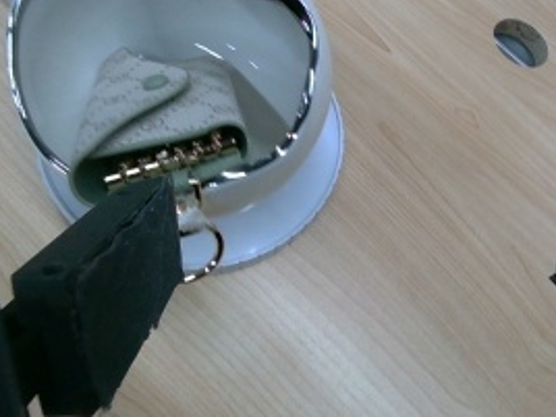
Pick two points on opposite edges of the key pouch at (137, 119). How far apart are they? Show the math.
True size ≈ 5.7 cm
Edges: (79, 130), (235, 103)
Size in pixels = √((235 - 79)² + (130 - 103)²) = 158 px
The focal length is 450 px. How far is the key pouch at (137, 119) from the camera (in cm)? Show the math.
Distance from the camera = focal length · true size / size in pixels = 450 · 5.7 / 158 = 16.2 cm
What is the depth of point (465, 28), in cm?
35.8
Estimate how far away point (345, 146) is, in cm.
28.8
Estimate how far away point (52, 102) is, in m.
0.196
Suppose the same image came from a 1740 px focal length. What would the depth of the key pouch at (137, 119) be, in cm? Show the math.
Distance from the camera = focal length · true size / size in pixels = 1740 · 5.7 / 158 = 62.8 cm
